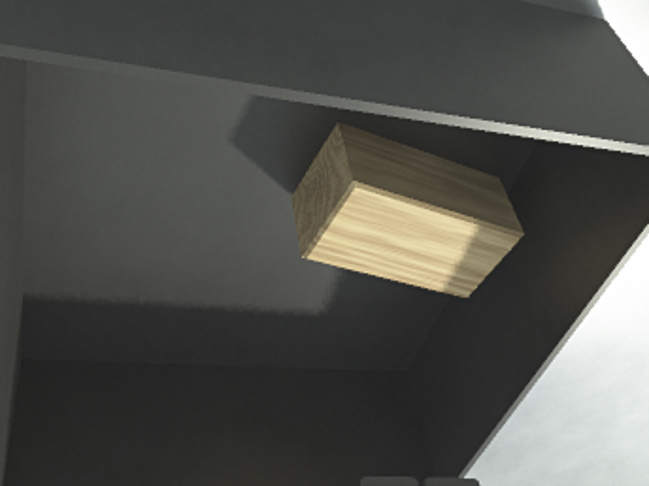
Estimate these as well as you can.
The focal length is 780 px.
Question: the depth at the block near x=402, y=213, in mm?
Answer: About 210 mm.

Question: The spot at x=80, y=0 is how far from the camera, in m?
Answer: Roughly 0.144 m from the viewpoint.

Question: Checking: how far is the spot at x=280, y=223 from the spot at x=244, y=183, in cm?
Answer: Looks like 2.0 cm.

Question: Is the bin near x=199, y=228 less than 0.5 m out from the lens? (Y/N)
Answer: Y.

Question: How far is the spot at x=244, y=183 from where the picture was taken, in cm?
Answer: Estimated at 23.1 cm.

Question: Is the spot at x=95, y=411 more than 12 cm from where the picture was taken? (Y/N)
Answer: Y.

